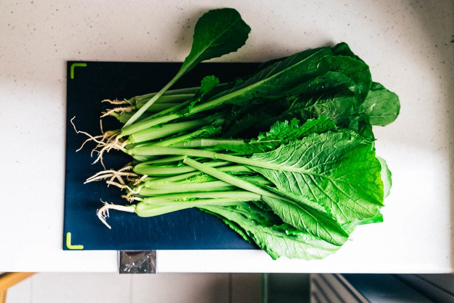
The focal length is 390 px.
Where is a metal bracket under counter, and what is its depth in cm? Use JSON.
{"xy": [137, 261], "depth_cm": 46.6}
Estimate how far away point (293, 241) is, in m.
0.442
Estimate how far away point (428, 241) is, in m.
0.478
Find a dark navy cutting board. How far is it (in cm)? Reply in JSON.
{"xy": [81, 166], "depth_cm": 46.8}
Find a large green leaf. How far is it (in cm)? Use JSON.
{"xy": [272, 232], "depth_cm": 44.3}
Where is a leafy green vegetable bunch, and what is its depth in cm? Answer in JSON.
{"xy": [259, 145], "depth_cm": 39.3}
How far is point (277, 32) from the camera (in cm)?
48.2
